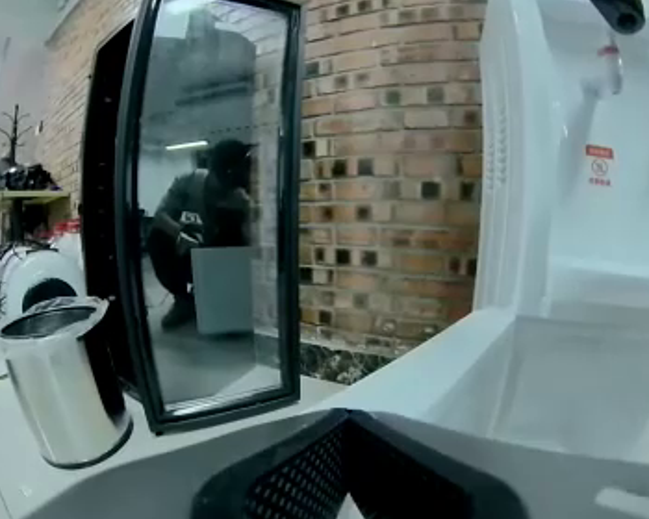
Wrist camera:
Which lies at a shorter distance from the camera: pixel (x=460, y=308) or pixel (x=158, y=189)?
Pixel (x=158, y=189)

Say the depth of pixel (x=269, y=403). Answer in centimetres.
Around 66.2 centimetres

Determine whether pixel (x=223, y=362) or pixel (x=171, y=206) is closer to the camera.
Pixel (x=171, y=206)

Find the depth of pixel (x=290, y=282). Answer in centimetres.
Around 65.0 centimetres

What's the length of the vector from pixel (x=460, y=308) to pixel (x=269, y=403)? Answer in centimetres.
Around 54.4 centimetres

